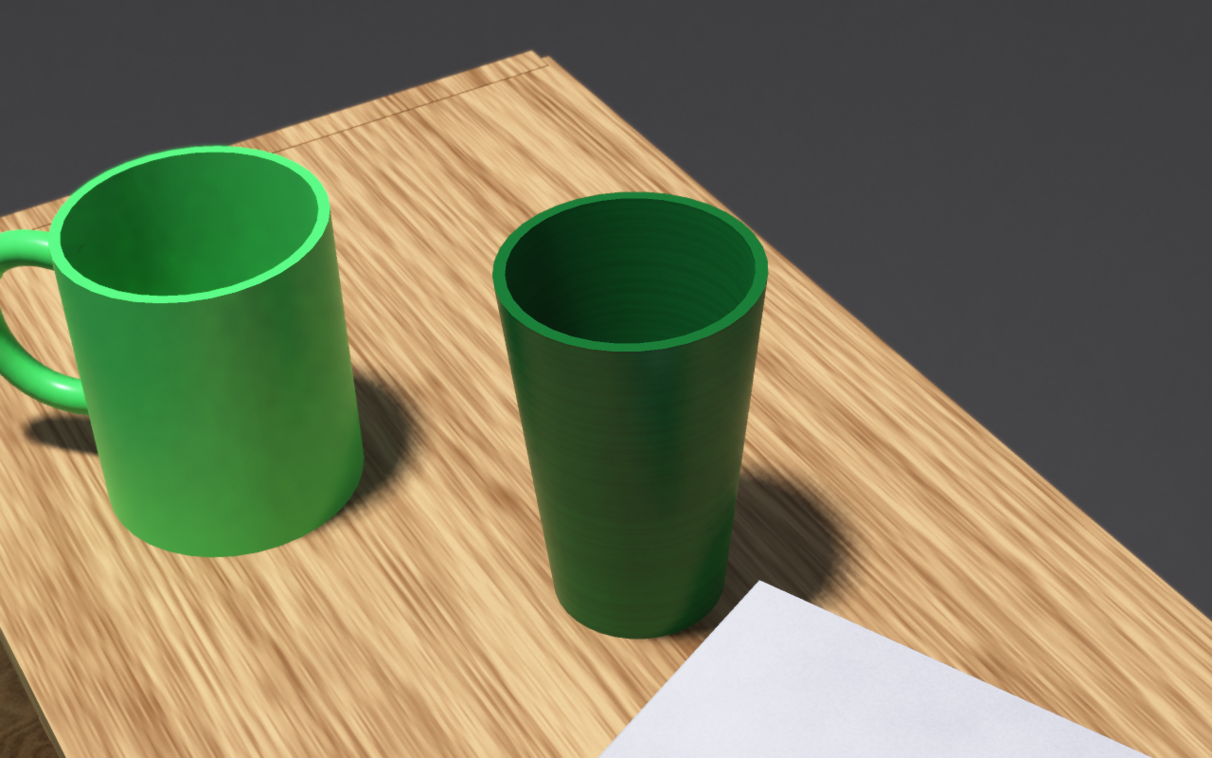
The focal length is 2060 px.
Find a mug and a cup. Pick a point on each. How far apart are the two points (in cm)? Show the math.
Mug: pixel (205, 373), depth: about 52.1 cm
Cup: pixel (633, 407), depth: about 47.3 cm
Difference across the image: about 10.8 cm
Depth difference = 52.1 - 47.3 = 4.8 cm
Total distance = sqrt(difference across the image^2 + depth difference^2) = sqrt(10.8^2 + 4.8^2) = 11.8 cm
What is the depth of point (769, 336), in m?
0.629
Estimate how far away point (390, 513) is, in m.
0.572
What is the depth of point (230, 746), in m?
0.506
